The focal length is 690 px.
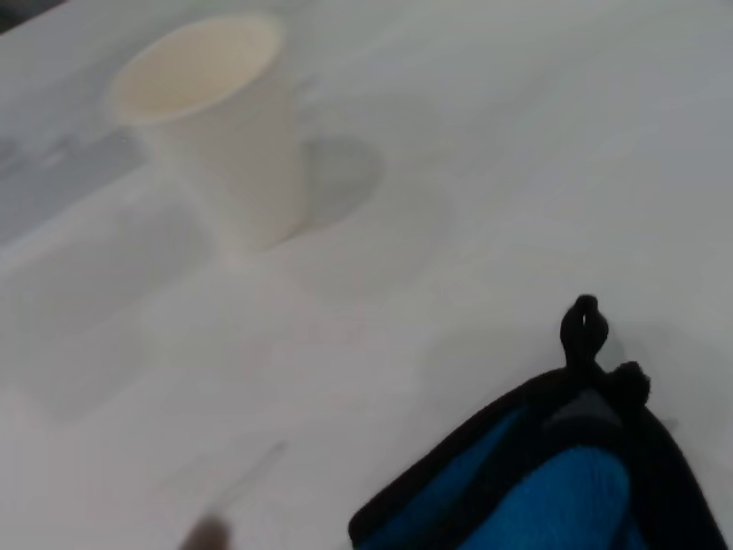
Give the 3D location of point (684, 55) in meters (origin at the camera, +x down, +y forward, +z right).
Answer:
(-0.110, 0.348, 0.154)

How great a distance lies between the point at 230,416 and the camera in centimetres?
26.7

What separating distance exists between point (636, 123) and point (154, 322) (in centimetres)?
23.8

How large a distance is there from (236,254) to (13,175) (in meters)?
0.188

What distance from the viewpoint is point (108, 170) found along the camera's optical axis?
1.325 ft

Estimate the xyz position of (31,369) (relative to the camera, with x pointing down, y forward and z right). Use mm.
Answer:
(41, 310, -151)

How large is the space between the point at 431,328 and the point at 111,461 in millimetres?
132

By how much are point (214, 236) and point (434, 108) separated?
0.439 feet

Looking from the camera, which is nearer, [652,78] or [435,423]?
[435,423]

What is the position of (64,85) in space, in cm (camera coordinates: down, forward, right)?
(-13.4, 49.0, -21.6)

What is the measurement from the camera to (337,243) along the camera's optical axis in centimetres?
31.7

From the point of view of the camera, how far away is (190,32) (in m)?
0.300

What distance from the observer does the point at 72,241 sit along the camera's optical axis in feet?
1.200

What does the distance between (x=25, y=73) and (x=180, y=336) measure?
1.083 ft

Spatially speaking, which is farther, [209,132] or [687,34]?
[687,34]

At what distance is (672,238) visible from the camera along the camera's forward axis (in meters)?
0.273

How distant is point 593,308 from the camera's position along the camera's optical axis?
25.5 cm

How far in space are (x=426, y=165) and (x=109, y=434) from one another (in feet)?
0.610

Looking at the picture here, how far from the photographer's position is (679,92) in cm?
33.1

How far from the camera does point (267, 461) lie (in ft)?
0.820
